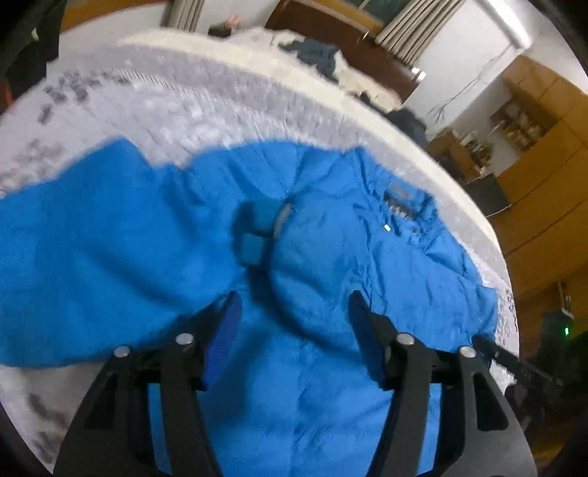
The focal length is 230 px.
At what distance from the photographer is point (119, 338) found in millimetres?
85

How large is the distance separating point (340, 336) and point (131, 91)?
39.1cm

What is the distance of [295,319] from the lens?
144 mm

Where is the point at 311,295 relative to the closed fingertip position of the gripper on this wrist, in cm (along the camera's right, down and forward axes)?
(1.1, 0.1, 1.8)

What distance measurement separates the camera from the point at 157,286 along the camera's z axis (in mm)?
103

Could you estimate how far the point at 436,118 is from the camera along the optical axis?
87.12 inches

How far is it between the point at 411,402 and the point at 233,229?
0.478 feet

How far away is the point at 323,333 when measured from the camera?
0.147m

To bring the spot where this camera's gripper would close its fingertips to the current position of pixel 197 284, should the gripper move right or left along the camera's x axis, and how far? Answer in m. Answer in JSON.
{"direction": "left", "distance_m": 0.055}

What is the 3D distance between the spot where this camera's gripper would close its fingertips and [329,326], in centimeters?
3.8

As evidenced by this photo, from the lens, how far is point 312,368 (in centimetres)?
14.2

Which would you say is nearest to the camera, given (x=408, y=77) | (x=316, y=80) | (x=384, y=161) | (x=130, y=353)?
(x=130, y=353)

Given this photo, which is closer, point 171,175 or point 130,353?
point 130,353

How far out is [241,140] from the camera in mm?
245

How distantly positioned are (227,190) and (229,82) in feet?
0.881

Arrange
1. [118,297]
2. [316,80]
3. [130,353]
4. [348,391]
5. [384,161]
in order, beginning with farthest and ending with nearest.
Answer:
[316,80] > [384,161] > [348,391] > [118,297] > [130,353]

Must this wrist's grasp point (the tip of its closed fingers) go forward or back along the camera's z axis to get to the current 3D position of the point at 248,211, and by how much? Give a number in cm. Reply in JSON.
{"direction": "forward", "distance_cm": 4.1}

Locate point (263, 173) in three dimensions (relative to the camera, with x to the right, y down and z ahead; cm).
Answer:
(-3.0, -6.5, 20.3)

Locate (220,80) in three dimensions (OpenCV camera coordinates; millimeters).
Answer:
(-125, -274, 292)

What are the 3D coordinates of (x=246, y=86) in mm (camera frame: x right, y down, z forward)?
(-85, -271, 314)

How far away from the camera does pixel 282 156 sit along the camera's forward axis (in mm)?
228

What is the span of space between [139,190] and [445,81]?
3186mm

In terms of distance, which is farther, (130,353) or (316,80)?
(316,80)

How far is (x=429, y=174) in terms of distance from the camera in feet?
1.622

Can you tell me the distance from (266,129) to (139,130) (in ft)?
0.542

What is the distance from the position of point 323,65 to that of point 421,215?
1.922 m

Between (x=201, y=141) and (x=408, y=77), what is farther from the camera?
(x=408, y=77)
